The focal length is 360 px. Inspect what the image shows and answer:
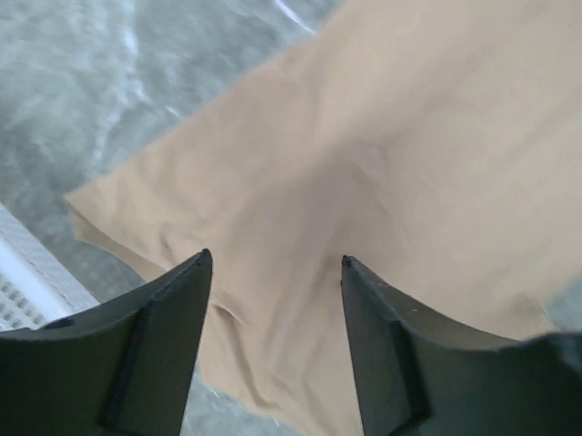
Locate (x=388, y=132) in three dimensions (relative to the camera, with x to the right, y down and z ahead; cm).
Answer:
(8.7, -7.7, 31.1)

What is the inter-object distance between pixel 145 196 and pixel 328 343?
20.6cm

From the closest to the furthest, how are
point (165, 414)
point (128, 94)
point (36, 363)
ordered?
1. point (36, 363)
2. point (165, 414)
3. point (128, 94)

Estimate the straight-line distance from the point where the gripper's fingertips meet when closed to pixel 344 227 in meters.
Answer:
0.17

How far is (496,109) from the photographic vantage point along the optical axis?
0.31 m

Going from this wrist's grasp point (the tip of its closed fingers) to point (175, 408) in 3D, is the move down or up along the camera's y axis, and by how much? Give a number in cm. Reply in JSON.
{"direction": "down", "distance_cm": 3.9}

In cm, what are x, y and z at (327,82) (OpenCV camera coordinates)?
(3.3, -12.0, 30.8)

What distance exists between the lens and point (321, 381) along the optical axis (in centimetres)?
31.6

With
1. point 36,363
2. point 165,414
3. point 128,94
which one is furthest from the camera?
point 128,94

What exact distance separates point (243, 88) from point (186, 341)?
9.63 inches

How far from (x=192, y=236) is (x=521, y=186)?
0.30 m

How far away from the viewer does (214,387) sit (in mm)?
315

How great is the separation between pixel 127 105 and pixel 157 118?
0.091ft

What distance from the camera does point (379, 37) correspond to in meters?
0.31

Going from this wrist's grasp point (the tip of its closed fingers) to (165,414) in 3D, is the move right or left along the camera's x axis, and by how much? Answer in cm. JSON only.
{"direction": "left", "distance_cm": 2.8}

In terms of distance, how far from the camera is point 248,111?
0.31 metres

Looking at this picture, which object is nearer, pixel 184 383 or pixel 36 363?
pixel 36 363

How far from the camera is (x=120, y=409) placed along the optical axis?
0.07m

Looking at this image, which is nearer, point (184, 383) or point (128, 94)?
point (184, 383)

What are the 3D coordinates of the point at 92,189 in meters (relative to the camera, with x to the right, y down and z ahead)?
(-0.170, -0.027, 0.305)

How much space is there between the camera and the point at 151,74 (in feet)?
0.99

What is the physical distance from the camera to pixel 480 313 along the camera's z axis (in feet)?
1.05

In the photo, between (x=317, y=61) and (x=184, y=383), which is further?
(x=317, y=61)

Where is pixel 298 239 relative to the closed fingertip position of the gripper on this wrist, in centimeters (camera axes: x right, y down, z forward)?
(1.4, -0.1, 16.3)

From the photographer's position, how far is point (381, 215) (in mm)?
314

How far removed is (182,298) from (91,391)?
4.8 centimetres

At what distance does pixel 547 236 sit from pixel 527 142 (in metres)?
0.09
